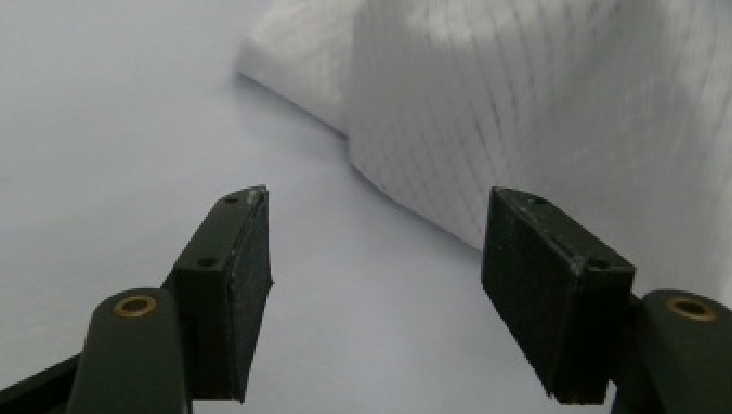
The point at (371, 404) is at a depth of 0.159 m.
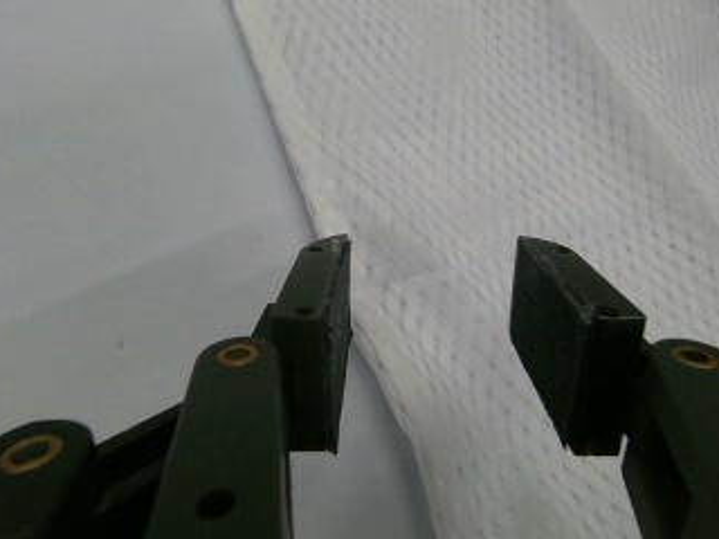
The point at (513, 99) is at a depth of 0.190 m.
